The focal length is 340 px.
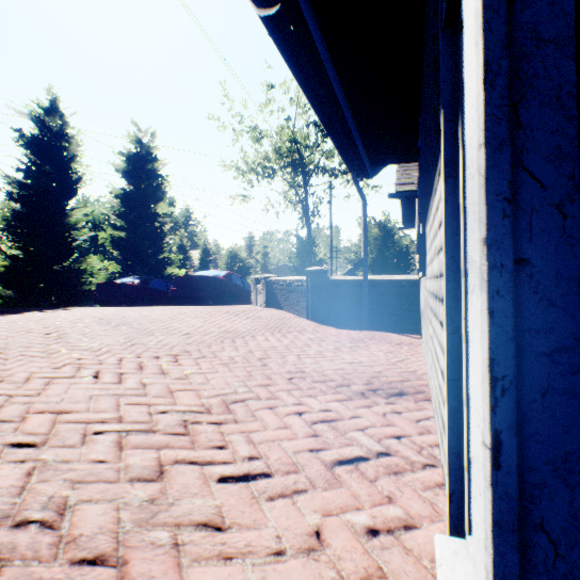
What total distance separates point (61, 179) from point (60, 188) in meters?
0.80

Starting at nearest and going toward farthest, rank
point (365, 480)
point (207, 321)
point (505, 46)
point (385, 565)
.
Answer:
1. point (505, 46)
2. point (385, 565)
3. point (365, 480)
4. point (207, 321)

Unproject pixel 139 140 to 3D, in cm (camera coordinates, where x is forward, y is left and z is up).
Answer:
(2104, 925, 926)

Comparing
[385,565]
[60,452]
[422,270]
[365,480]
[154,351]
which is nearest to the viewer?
[385,565]

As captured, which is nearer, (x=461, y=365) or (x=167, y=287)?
(x=461, y=365)

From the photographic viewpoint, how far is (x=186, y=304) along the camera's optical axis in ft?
41.4

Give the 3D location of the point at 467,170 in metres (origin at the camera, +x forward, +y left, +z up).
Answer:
(0.59, -0.32, 0.22)

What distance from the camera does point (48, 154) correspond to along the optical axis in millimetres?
15876

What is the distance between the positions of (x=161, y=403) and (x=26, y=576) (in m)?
1.53

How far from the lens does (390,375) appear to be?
357 centimetres

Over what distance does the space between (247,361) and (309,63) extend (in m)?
3.38

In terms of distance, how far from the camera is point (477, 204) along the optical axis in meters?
0.54

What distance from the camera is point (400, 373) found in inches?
143

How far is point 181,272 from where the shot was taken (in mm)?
23161

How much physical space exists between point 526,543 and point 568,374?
268 mm

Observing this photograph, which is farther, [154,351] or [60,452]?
[154,351]

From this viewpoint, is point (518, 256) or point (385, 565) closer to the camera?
point (518, 256)

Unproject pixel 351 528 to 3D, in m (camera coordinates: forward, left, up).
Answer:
(1.43, -0.25, -0.96)

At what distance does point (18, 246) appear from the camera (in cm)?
1565

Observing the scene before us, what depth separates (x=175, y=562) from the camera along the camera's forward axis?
1280mm

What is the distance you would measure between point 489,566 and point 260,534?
1096mm

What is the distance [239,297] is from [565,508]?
12.4m

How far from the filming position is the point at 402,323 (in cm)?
689
